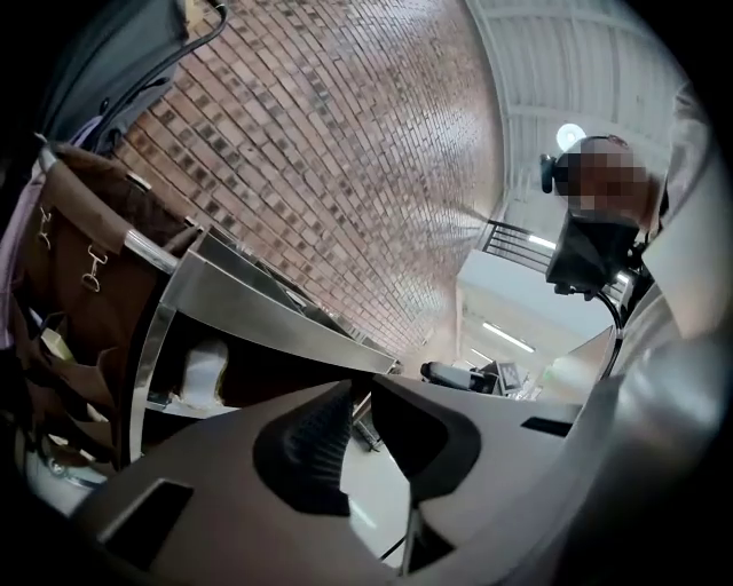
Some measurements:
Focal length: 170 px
What is the range offset of the point at (386,288) behind the point at (344,218)? [centimetres]
49.0
What is the range offset of the point at (409,197) behind the point at (299,347)? [centimetres]
73.3
What is the range offset of the point at (402,274) behind the point at (247,333)? [centimetres]
113.7
Tell me the distance from the viewpoint to the point at (419,220). [centimetres]
123.1
What is the true 3D distance from the point at (299,347) to the point at (386,288)? [centimetres]
103.8
